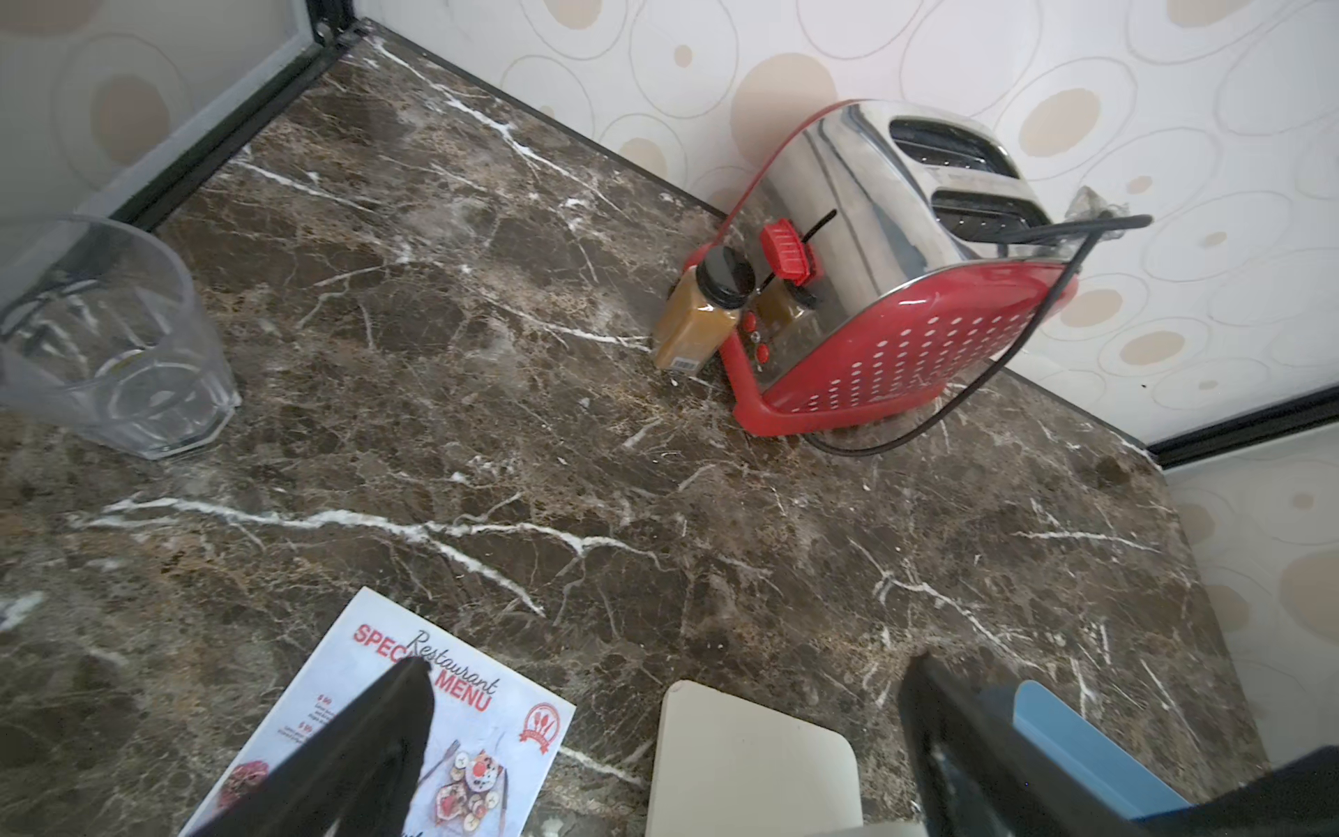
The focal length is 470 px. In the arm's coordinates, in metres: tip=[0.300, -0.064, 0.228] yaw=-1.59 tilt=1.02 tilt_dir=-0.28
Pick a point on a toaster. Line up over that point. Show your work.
Toaster: at (856, 218)
Where the gripper would land: (520, 688)
Error right in the picture ≈ 0.154 m
Error up in the picture ≈ 0.249 m
Picture right, in the arm's axes = (cos(yaw), sin(yaw)) = (cos(-1.59), sin(-1.59)) = (-0.019, -1.000)
Picture up, in the arm's axes = (-sin(yaw), cos(yaw)) = (1.000, -0.019)
Move = error right * picture right + error up * picture up = 0.154 * (-0.019, -1.000) + 0.249 * (1.000, -0.019) = (0.246, -0.159) m
Target = tip + move = (0.300, -0.064) + (0.246, -0.159) = (0.546, -0.223) m
Length of the move = sqrt(0.246^2 + (-0.159)^2) = 0.293 m
Lined up already (within 0.02 m)? 0.293 >= 0.02, so no
